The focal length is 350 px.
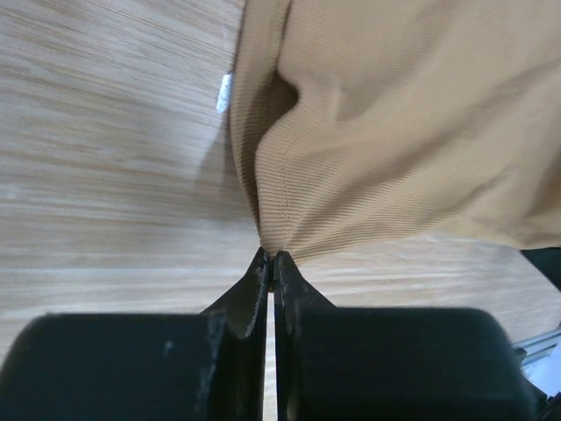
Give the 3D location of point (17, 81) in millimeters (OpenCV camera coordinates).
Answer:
(-82, -41, 105)

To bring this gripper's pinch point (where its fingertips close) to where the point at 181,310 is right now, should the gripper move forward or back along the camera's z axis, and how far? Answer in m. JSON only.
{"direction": "forward", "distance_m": 0.025}

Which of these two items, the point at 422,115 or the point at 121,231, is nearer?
the point at 121,231

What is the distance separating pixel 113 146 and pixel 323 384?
12.4cm

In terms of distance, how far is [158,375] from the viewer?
0.030 m

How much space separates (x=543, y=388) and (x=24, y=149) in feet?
3.072

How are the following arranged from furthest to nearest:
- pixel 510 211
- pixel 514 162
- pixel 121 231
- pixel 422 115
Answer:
pixel 510 211 → pixel 514 162 → pixel 422 115 → pixel 121 231

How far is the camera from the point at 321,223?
0.189 metres

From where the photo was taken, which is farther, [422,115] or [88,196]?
[422,115]

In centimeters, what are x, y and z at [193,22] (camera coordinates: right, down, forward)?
(-3.2, -6.9, 12.3)

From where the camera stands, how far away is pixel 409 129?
20.8 centimetres

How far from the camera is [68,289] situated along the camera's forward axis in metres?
0.140

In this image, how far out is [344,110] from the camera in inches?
6.82

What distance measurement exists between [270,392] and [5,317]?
114 millimetres

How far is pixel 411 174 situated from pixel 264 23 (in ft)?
0.426

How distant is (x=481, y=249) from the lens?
328 mm

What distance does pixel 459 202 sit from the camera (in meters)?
0.263

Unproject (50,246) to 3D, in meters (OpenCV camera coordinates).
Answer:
(-0.088, 0.013, 0.130)

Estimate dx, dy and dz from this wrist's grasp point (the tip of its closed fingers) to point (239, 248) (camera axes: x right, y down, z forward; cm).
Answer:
(-1.8, 0.0, 2.8)

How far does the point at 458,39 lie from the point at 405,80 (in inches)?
1.79

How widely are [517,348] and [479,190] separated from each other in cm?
43.2

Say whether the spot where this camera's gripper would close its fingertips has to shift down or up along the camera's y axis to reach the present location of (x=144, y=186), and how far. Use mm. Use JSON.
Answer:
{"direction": "up", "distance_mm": 29}

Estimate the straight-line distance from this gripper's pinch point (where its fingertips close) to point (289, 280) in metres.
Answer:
0.046

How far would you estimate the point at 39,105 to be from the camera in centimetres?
11.0

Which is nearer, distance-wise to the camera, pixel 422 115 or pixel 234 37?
pixel 234 37

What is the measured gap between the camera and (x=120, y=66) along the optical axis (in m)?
0.118

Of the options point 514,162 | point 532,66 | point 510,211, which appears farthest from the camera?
point 510,211
